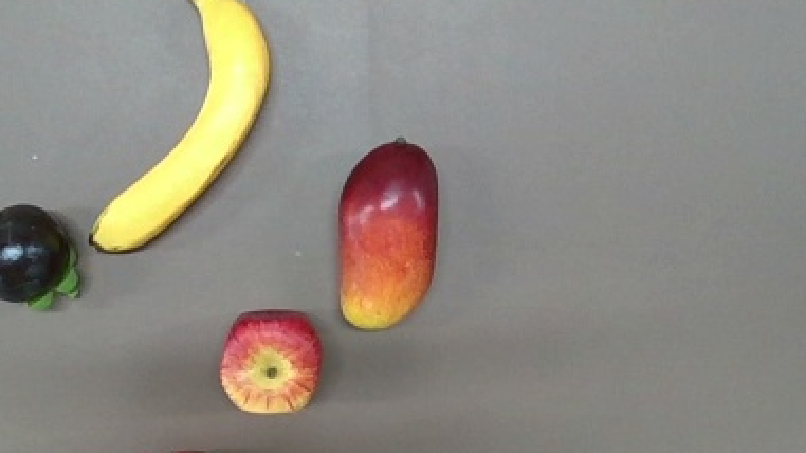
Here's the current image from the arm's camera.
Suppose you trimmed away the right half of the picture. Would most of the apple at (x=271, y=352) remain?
Yes.
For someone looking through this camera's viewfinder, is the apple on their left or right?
Left.
